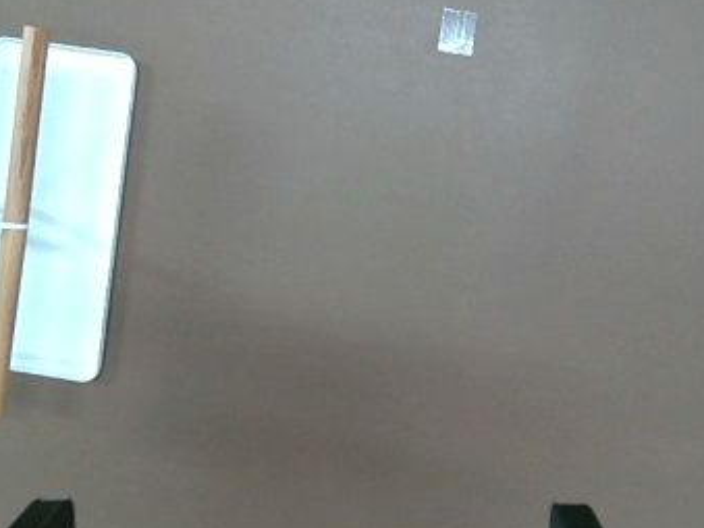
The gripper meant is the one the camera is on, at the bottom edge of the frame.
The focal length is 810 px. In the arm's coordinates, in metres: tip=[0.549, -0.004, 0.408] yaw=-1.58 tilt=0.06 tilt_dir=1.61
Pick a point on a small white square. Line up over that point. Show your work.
Small white square: at (457, 23)
Where the gripper would land: (384, 249)
Offset right in the picture ≈ 0.054 m
Offset up in the picture ≈ 0.156 m
Picture right, in the arm's axes = (cos(yaw), sin(yaw)) = (cos(-1.58), sin(-1.58)) = (-0.009, -1.000)
Picture up, in the arm's axes = (-sin(yaw), cos(yaw)) = (1.000, -0.009)
Move = offset right · picture right + offset up · picture up = 0.054 · (-0.009, -1.000) + 0.156 · (1.000, -0.009) = (0.156, -0.055) m
New position = tip + move = (0.549, -0.004) + (0.156, -0.055) = (0.705, -0.059) m
Length of the move = √(0.156² + (-0.055)²) = 0.165 m
Lined up to begin with (within 0.02 m)? 0.165 ≥ 0.02, so no
